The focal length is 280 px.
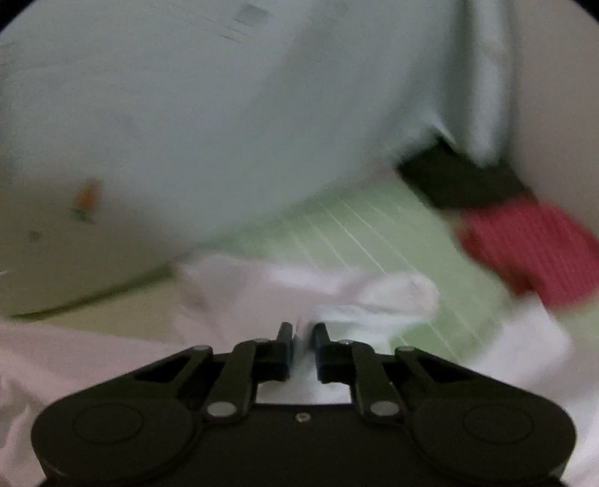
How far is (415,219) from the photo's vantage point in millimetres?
407

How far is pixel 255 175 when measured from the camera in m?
0.34

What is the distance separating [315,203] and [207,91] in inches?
10.01

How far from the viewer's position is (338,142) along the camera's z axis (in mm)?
364

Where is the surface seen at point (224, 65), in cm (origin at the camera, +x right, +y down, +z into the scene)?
(-8.2, -19.8, 22.1)

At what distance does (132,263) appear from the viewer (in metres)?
0.34

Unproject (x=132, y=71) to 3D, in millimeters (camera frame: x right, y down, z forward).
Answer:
(-166, -182, 180)

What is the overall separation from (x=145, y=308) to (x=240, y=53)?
33.2cm

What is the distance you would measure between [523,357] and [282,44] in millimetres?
409

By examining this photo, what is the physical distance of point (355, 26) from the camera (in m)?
0.25

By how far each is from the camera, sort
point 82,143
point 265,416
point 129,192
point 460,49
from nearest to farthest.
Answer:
point 265,416 → point 82,143 → point 129,192 → point 460,49

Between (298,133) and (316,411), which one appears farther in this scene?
(298,133)

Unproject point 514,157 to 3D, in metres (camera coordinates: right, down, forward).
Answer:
(0.433, -0.213, 0.424)

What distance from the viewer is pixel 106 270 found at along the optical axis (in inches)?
12.83

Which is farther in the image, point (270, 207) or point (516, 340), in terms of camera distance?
point (270, 207)

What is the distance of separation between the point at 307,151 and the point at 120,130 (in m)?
0.23

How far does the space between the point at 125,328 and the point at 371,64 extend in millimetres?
476

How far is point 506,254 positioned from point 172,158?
402mm

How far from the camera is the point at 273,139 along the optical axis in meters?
0.31

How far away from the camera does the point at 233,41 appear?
207 mm

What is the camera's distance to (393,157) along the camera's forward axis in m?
0.46

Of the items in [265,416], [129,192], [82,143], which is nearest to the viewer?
[265,416]

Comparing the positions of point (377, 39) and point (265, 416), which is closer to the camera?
point (265, 416)
